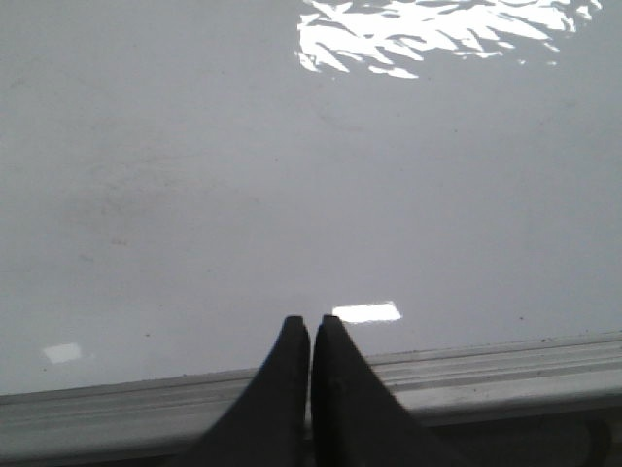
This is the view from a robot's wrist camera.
depth of pixel x=225, y=339 (centimetres)	15.7
distance from camera to pixel x=93, y=25 (centimetres)	17.1
pixel x=227, y=107 depth estimate (centimetres)	17.4
distance camera to pixel x=154, y=102 (centimetres)	17.2
camera depth of pixel x=25, y=334 (centimetres)	15.5
pixel x=227, y=107 → pixel x=113, y=110 length (centimetres)	4.0
